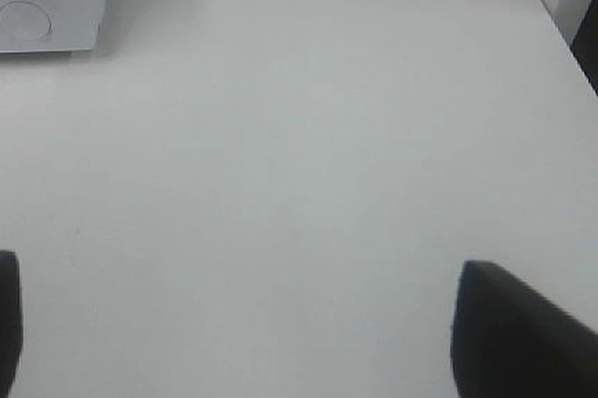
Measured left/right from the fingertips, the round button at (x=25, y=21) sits 147 millimetres to the left.
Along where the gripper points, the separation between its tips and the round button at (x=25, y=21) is 386 millimetres.
